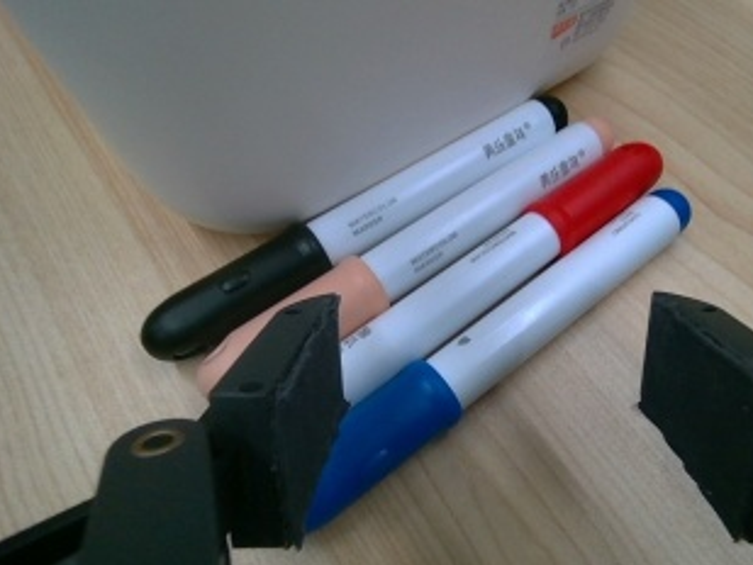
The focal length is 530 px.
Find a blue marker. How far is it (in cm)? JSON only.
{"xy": [415, 407], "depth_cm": 11.6}
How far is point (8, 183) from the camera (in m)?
0.156
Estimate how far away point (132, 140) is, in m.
0.107
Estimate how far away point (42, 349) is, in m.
0.133
